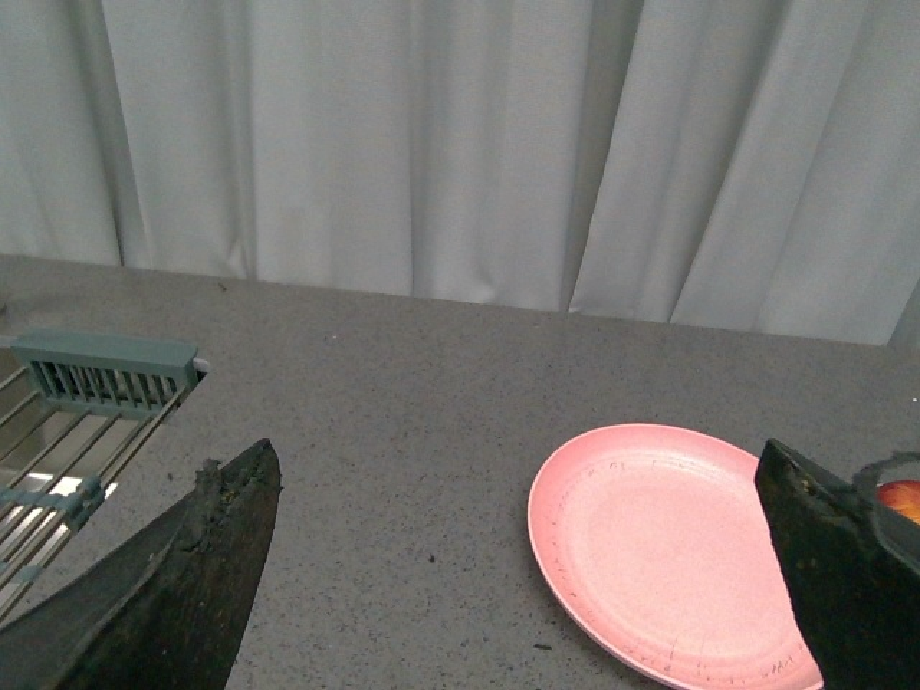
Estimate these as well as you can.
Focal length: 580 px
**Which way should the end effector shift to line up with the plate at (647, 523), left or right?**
right

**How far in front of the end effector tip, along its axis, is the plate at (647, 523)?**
~235 mm

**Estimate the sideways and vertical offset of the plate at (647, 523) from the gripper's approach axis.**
right 135 mm, down 266 mm

